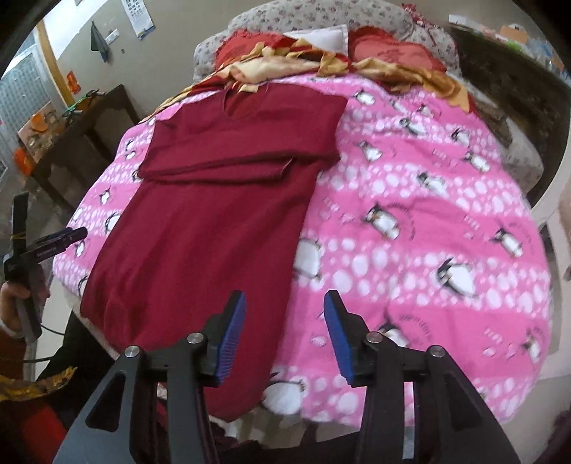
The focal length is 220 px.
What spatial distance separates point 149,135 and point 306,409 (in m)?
0.669

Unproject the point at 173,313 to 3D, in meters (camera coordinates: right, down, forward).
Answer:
(-0.117, 0.076, 0.198)

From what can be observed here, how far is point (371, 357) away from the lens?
6.8 cm

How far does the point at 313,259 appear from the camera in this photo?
0.220m

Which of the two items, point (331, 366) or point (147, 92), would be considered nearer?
point (331, 366)

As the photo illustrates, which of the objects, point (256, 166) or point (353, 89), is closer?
point (256, 166)

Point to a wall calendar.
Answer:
(137,16)

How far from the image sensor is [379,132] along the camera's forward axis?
31.6cm

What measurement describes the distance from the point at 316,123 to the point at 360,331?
29.0 cm

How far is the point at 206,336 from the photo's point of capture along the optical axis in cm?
7.7

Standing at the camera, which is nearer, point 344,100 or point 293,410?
point 293,410

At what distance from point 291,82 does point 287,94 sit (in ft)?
0.284

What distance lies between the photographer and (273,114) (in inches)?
12.81

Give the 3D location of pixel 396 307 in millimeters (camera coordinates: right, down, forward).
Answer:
(109, 67, 192)

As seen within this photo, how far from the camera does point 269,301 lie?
192 millimetres

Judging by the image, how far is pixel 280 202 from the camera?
0.241 meters

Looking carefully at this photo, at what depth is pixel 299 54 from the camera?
0.415 metres

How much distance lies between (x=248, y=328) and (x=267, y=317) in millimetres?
20
